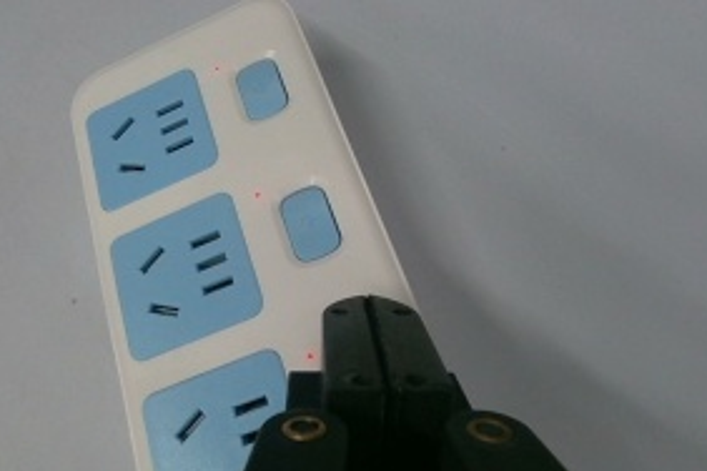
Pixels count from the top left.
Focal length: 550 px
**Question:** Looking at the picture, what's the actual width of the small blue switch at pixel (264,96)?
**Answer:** 0.011 metres

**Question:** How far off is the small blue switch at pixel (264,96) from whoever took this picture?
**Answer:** 0.139 metres

